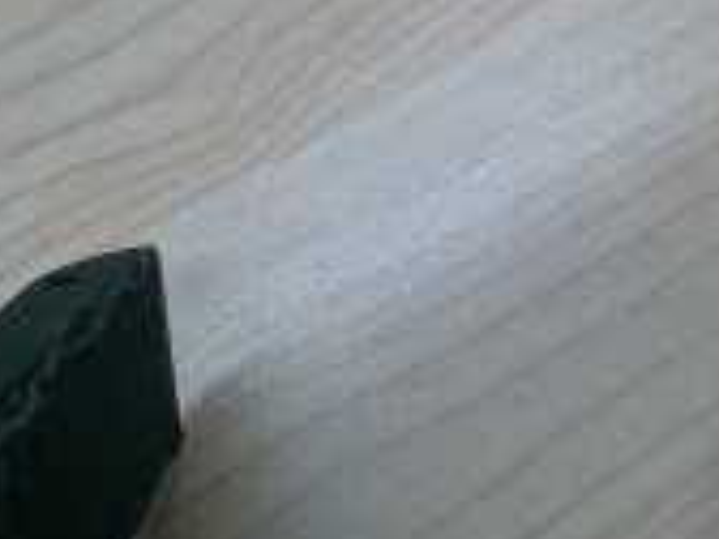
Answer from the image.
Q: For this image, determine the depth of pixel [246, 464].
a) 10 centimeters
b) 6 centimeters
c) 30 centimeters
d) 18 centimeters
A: a)
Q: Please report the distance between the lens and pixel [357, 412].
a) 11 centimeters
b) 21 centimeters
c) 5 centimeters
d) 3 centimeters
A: a)
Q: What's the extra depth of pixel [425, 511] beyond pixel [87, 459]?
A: 2 centimeters
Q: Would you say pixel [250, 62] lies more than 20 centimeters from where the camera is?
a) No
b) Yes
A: a)
